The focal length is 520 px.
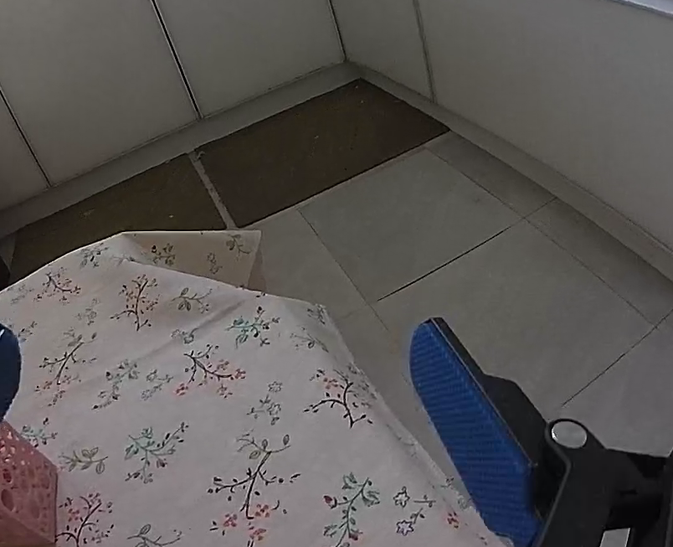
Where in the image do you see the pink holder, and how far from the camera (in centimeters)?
(22,494), 27.1 centimeters

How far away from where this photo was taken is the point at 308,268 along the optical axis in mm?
850

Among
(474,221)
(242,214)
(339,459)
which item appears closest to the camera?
(339,459)

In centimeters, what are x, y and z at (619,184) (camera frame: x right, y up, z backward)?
(39.3, 10.0, -62.1)

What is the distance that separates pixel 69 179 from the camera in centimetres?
111.8

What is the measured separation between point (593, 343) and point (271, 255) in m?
0.545

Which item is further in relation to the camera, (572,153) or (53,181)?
(53,181)

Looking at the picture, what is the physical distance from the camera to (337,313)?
766 millimetres

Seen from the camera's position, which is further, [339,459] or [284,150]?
[284,150]

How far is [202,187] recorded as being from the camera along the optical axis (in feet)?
3.654

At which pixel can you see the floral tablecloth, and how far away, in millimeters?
(227, 389), 370 millimeters

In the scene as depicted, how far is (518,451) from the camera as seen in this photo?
8.1cm

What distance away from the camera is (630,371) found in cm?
57.4

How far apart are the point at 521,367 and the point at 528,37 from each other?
17.17 inches

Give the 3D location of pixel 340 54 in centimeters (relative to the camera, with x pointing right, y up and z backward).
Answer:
(2.5, 55.3, -124.4)

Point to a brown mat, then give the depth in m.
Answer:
(310, 155), 1.106 m

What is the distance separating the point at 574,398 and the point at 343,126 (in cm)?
81.9

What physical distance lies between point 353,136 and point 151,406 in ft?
2.870

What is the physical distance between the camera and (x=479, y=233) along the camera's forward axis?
0.823 metres

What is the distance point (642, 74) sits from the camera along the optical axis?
489 millimetres
